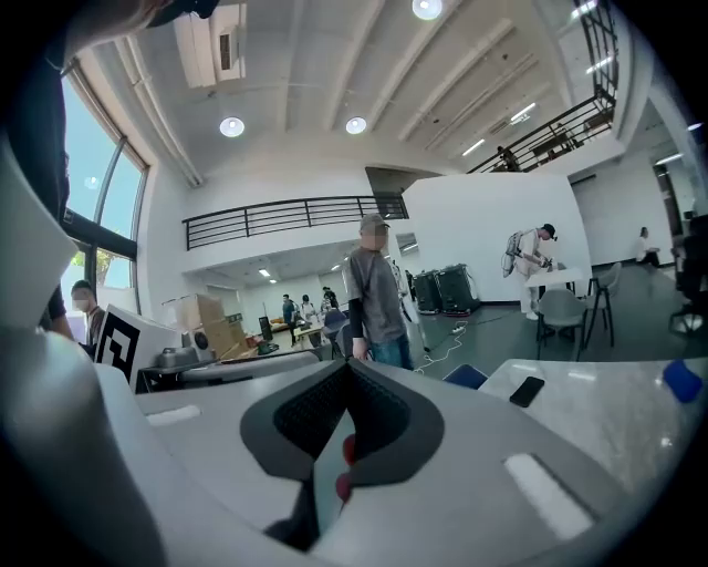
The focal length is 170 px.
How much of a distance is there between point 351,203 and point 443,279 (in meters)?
2.99

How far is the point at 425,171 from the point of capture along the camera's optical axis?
208.87 inches

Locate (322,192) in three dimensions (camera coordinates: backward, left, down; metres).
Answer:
(-4.034, 0.757, -2.254)

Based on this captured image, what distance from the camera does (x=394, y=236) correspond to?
4.47m

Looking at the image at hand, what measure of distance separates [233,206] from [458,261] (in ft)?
17.57

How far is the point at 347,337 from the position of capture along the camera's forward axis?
185.6 centimetres

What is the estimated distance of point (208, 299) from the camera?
1.56 m

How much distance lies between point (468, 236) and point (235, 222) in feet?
16.67

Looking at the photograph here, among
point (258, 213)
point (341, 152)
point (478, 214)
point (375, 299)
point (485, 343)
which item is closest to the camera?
point (375, 299)

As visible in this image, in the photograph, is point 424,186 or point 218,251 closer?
point 218,251

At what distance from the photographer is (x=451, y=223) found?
3389 mm

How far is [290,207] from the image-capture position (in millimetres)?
3682

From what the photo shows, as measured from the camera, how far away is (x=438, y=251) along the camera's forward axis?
394.9cm

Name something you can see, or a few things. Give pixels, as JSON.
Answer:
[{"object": "phone", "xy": [526, 390]}, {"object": "desk", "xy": [604, 416]}]

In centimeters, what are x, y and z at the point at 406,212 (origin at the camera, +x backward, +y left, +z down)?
(-482.9, -169.0, -206.3)

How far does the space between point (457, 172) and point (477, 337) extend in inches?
289.37

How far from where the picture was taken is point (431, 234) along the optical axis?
401.2 cm

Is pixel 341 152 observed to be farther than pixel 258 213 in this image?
Yes
